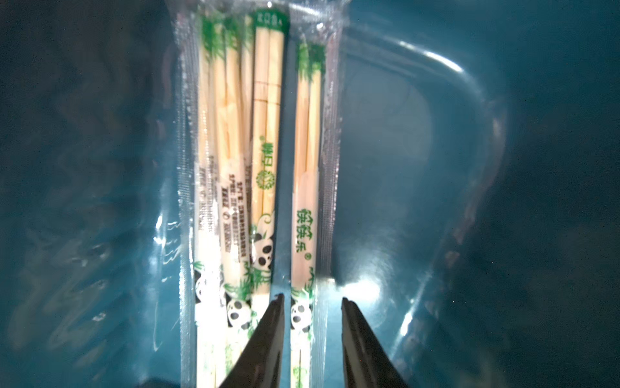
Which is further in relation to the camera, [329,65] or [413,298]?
[413,298]

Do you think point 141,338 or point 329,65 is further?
point 141,338

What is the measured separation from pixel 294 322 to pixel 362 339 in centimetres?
4.4

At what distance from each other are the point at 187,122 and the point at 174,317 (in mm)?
96

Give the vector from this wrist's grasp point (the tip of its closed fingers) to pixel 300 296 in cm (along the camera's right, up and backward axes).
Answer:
(-0.5, 0.5, -0.5)

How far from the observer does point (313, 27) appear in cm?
8.2

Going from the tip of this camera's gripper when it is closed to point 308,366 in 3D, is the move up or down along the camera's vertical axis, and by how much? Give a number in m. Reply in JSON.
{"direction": "down", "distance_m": 0.034}

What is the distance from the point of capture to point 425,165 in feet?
0.304

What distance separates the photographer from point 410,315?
0.361 ft

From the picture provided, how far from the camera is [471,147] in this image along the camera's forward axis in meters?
0.090

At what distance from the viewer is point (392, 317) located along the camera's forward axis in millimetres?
111

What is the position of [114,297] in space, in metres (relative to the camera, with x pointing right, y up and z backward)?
(-0.092, -0.047, -0.101)

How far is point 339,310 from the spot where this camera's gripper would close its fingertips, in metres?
0.023

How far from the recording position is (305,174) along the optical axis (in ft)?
0.294

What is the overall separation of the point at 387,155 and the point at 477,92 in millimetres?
40

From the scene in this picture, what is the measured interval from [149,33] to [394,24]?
0.092 metres

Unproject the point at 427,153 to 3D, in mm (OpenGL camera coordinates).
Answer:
(50, 15, -92)

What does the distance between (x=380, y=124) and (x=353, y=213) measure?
3.8 centimetres

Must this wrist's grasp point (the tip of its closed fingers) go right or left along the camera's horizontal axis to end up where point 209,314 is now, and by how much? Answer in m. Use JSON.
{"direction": "left", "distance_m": 0.048}

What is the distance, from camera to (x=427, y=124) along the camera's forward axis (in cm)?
8.9

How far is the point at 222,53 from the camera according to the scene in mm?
80

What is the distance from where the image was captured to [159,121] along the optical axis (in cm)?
9.2

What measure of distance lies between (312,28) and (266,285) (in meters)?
0.103

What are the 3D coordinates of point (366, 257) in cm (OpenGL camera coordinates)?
(2.7, -3.0, -10.4)

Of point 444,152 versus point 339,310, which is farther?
point 339,310
